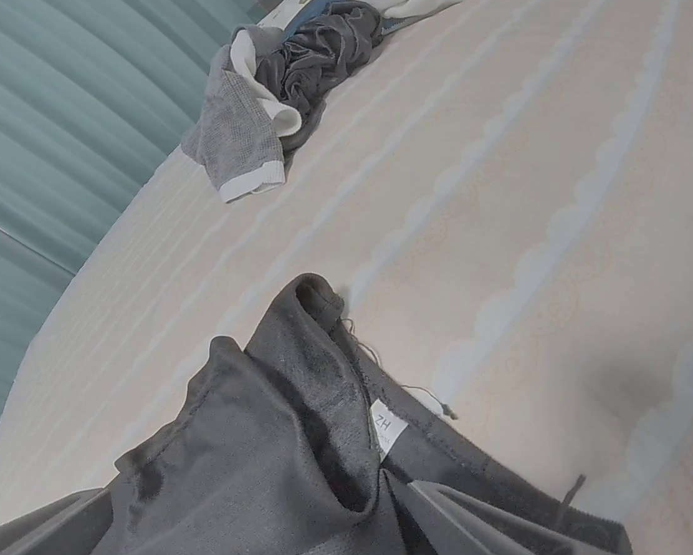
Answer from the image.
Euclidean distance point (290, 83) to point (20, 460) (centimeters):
79
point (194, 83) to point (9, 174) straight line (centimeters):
96
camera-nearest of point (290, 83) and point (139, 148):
point (290, 83)
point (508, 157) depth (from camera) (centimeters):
19
